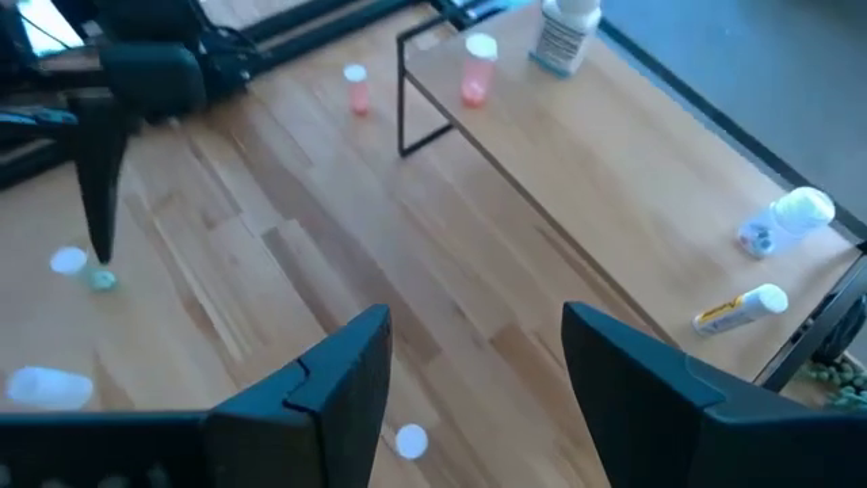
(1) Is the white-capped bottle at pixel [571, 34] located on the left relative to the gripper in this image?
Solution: no
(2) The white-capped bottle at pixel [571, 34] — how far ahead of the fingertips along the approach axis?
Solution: 341 millimeters.
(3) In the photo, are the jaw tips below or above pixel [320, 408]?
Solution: In the photo, the jaw tips are above pixel [320, 408].
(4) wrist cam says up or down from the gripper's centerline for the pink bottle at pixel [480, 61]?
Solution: Shift up, then it points at the pink bottle at pixel [480, 61].
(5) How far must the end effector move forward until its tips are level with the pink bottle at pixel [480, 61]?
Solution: About 317 millimeters along the axis.
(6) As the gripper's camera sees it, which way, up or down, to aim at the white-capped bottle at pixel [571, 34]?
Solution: Should be up.
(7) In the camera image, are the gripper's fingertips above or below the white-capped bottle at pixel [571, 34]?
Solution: The gripper's fingertips appear below the white-capped bottle at pixel [571, 34] in the camera image.
